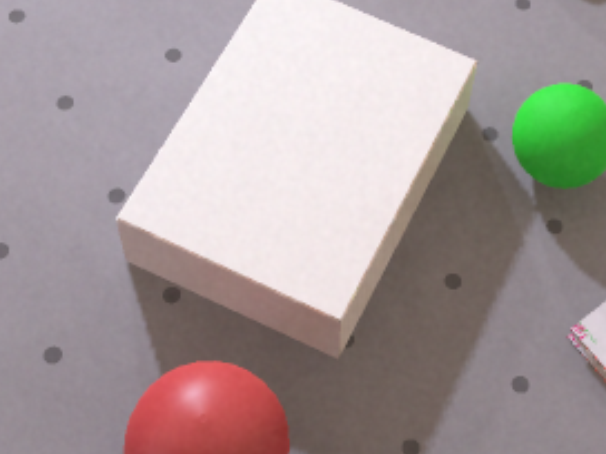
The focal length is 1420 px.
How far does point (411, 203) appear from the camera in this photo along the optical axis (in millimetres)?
556

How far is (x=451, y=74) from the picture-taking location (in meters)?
0.559

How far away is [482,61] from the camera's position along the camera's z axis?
0.608 m

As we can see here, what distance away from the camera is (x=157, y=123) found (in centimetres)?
59.4

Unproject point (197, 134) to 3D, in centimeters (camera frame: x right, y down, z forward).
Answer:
(-4.0, -3.6, 54.7)

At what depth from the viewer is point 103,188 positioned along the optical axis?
0.581 m

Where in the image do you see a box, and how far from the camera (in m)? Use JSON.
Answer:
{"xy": [299, 165], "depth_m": 0.542}

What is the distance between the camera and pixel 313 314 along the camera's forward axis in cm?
52.2

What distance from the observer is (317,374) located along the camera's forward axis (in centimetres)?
54.7

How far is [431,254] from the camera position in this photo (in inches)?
22.39

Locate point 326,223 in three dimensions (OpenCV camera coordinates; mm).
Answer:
(9, -1, 531)
